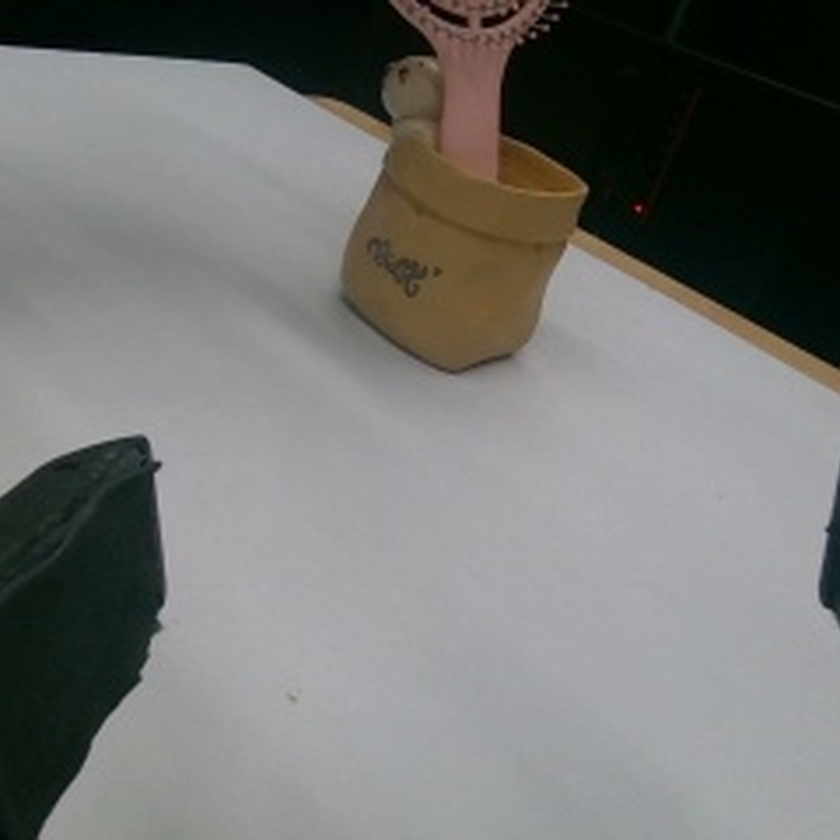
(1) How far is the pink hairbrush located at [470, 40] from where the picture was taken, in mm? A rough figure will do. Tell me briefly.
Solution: The pink hairbrush located at [470, 40] sits about 258 millimeters away.
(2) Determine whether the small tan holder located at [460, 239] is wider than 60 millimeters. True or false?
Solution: True.
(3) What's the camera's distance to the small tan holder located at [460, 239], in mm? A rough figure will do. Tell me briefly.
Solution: Roughly 272 millimeters from the viewpoint.
